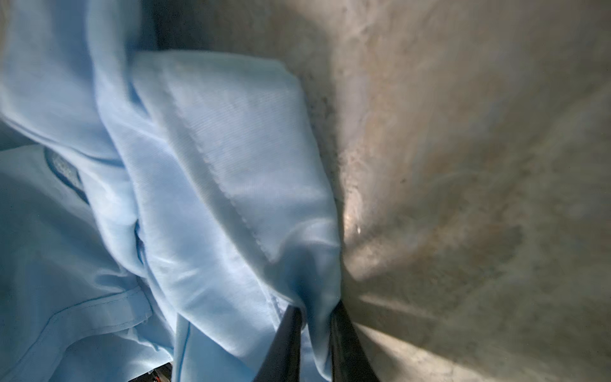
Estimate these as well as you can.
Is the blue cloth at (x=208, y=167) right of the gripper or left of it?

left

